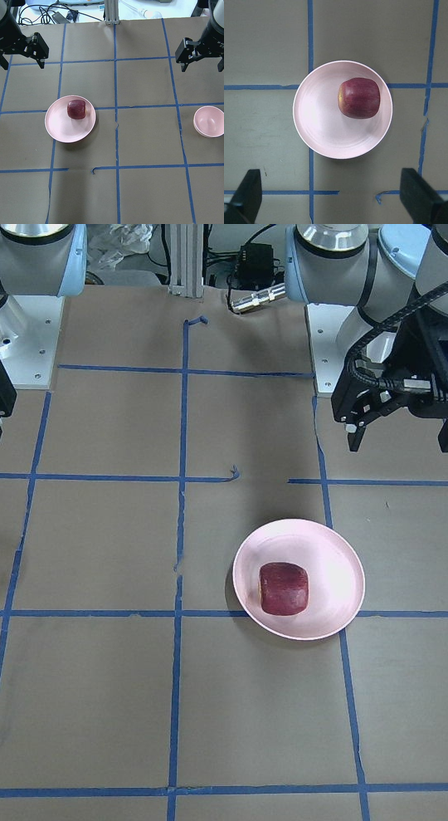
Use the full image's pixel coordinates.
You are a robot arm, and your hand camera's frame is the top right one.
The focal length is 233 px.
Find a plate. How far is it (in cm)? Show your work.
Location: (319, 129)
Endpoints: (292, 109), (392, 109)
Size in pixels = 392 - 292 = 100 px
Physical size ≈ 19.6 cm
Distance = focal length × physical size / size in pixels = 233 × 19.6 / 100 = 45.7 cm
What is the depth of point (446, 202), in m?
0.10
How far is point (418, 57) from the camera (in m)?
0.46
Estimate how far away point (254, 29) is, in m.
0.46
